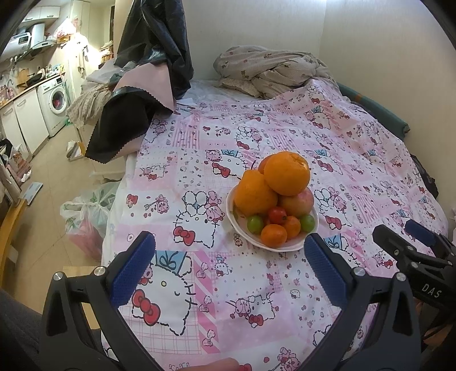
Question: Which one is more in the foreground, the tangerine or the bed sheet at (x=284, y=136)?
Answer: tangerine

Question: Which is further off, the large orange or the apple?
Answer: apple

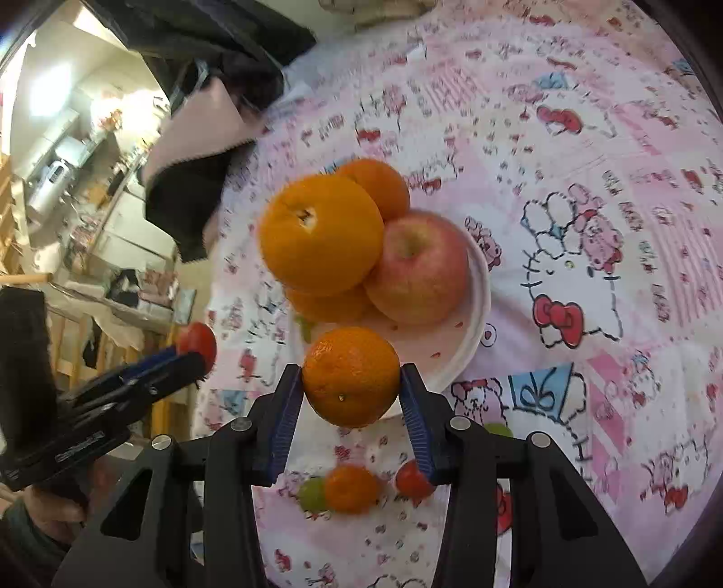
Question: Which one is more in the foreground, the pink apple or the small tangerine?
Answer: small tangerine

